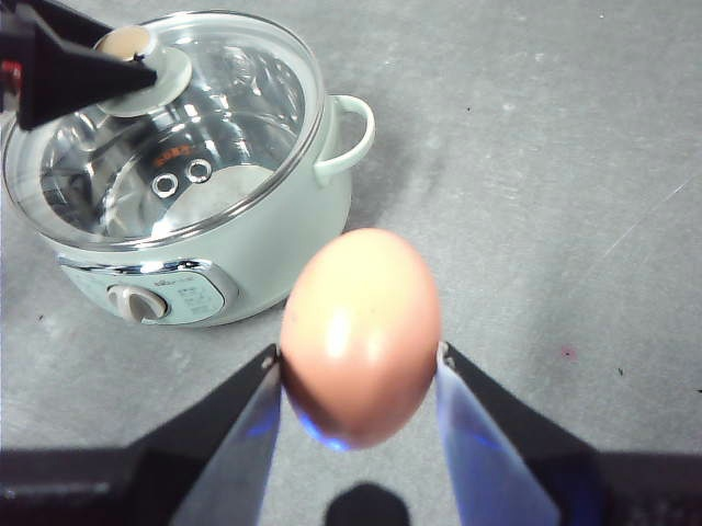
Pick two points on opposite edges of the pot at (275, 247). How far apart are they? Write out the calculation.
Actual span ≈ 25.7 cm
Edge pixels: (91, 300), (271, 21)
Apparent span = √((271 - 91)² + (300 - 21)²) = 332 px
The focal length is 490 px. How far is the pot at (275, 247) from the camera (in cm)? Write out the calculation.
Distance from the camera = focal length · actual span / apparent span = 490 · 25.7 / 332 = 37.9 cm
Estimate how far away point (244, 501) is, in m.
0.097
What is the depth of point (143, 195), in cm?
45.9
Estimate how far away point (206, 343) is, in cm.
41.8
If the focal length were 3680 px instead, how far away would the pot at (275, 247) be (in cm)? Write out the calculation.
Distance from the camera = focal length · actual span / apparent span = 3680 · 25.7 / 332 = 284.9 cm
